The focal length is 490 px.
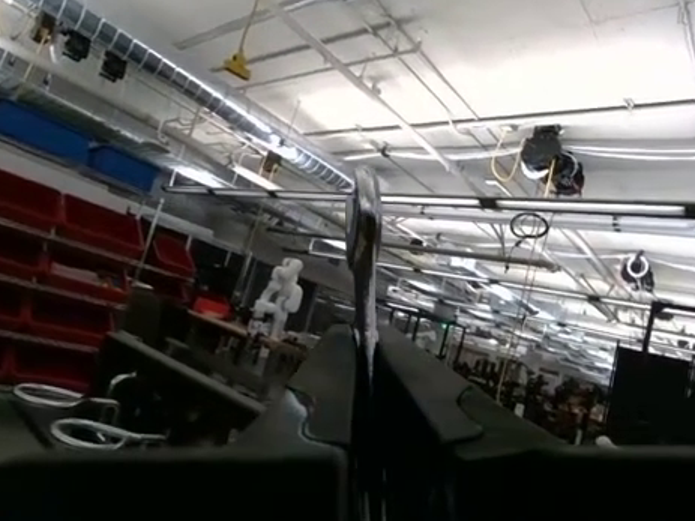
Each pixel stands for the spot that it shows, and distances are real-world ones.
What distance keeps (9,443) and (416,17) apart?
350.0cm

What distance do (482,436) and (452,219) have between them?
5.561 meters

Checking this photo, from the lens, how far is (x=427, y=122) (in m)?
4.158

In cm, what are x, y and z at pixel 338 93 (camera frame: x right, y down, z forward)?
(-8.4, -139.6, 406.7)

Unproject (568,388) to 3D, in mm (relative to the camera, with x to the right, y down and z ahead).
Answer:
(2359, 1374, 5380)

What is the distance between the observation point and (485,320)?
18.417ft

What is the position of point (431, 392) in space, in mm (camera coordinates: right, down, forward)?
(12, 20, 73)

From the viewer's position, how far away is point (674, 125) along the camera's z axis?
3348 millimetres

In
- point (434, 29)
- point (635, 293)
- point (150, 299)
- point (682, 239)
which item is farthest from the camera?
point (635, 293)

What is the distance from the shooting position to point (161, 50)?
3.849m

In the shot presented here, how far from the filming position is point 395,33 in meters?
3.244

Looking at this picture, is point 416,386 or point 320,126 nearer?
point 416,386

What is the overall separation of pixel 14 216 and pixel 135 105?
6.260 feet

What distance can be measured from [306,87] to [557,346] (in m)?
3.822

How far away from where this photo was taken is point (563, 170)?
3.900 meters

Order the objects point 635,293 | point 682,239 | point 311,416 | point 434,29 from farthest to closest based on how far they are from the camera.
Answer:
point 635,293 → point 682,239 → point 434,29 → point 311,416

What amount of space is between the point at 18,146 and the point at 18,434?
1.786 m

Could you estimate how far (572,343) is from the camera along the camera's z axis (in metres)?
5.437

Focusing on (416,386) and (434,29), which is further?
(434,29)

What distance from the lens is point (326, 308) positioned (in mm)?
5251

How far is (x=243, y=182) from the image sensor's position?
5.040 metres

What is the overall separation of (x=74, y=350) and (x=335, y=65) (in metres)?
2.715

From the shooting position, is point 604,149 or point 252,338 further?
point 604,149
